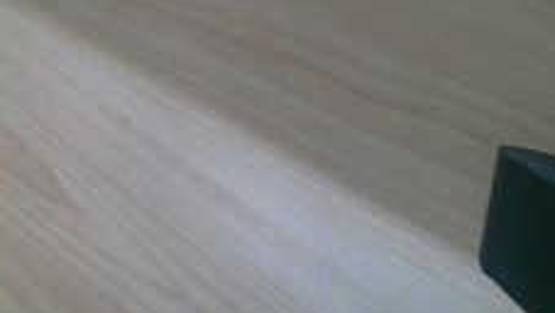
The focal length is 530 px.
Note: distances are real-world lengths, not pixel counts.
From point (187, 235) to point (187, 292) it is 16mm.
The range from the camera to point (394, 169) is 166mm.
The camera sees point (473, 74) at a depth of 200mm.
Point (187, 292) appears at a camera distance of 132mm.
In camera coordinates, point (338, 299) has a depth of 137mm.
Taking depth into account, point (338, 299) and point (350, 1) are 134mm apart.
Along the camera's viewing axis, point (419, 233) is 153mm out.
